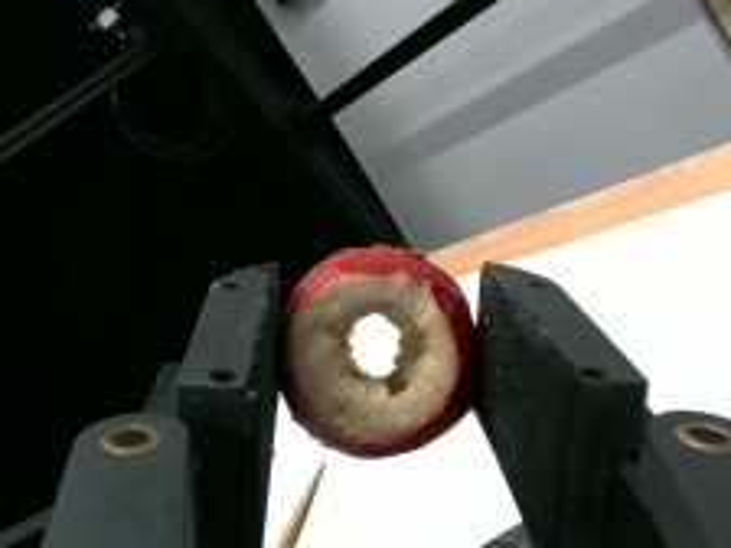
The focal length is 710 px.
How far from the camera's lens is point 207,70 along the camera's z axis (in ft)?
4.452

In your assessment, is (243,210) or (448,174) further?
(448,174)

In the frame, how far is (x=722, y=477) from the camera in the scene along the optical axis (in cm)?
6.4

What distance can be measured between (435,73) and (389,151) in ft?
0.718

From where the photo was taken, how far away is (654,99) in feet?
4.448

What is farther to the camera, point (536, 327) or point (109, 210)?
point (109, 210)

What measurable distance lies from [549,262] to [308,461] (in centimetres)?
18.5

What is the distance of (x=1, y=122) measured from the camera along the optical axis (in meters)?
1.160

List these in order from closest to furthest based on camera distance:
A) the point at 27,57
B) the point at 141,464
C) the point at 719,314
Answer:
1. the point at 141,464
2. the point at 719,314
3. the point at 27,57

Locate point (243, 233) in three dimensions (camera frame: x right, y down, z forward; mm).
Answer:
(-250, -82, 1429)

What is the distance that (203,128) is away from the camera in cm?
140.7

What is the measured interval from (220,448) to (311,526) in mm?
308

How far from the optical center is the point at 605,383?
0.071 m

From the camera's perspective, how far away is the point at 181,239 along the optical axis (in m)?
1.340

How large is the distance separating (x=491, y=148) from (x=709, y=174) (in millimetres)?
1163

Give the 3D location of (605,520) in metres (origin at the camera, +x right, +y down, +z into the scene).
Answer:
(0.025, 0.026, 0.075)

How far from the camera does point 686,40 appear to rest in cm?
128.3

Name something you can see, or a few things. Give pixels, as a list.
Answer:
- cored fruit ring (380, 347)
